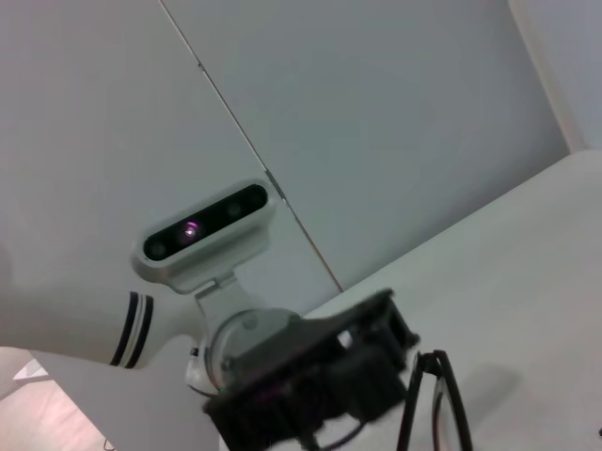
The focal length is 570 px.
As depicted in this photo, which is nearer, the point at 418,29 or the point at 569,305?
the point at 569,305

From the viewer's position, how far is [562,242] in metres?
0.647

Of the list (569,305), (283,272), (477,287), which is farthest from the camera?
(283,272)

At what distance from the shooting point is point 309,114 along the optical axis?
723 mm

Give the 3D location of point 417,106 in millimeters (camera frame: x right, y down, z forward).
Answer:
(144, -158, 750)

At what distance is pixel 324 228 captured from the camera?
770mm

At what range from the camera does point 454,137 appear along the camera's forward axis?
2.537 ft

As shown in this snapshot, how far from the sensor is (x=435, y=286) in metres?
0.699

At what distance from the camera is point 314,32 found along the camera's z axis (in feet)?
2.285

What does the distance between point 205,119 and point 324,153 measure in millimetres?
158

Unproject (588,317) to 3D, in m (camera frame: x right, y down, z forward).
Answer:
(0.256, 0.082, 0.524)

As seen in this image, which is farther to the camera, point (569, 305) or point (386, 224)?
point (386, 224)

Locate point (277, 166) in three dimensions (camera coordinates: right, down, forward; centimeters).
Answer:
(-3.8, -7.8, 73.4)

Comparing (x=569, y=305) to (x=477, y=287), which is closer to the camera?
(x=569, y=305)

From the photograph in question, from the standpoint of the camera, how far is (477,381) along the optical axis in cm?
52.4

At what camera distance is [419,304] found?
26.83 inches

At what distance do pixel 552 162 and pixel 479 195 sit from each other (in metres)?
0.116

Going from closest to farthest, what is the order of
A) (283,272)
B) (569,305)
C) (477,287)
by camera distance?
(569,305) < (477,287) < (283,272)

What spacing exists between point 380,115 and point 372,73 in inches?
2.10

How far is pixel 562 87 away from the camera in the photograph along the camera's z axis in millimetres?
750

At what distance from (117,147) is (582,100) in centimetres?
58.5

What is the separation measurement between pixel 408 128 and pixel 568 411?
42.1cm

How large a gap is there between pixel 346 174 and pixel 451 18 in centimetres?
23.5
